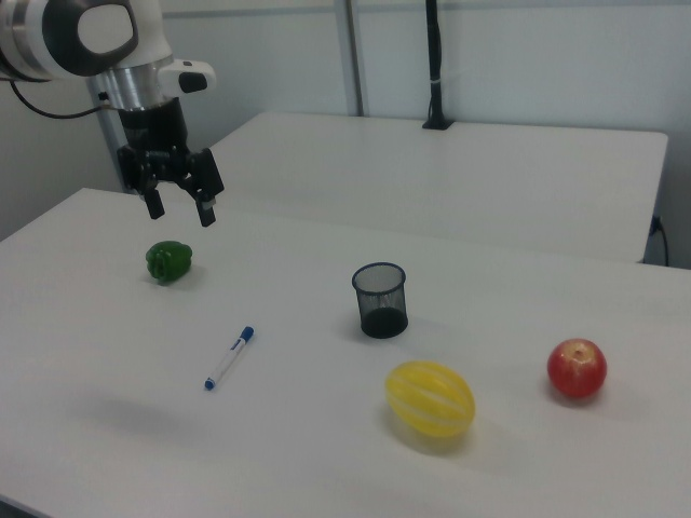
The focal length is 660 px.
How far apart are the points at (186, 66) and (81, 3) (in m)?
0.15
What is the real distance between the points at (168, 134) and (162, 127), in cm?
1.2
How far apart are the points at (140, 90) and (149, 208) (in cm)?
19.0
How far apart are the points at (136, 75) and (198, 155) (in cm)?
11.7
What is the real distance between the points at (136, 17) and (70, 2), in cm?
8.9
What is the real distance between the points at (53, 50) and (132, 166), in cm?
24.2
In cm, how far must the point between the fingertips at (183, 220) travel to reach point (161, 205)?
4.6
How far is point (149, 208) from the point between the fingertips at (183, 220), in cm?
5.0
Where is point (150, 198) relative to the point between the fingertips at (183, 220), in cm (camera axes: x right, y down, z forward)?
-4.5, -3.1, 0.1
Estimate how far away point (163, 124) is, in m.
0.80
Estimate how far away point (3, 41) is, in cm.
67.3
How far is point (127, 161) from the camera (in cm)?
87.0
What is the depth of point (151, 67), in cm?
75.8
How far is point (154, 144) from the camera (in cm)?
80.1
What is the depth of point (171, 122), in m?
0.80
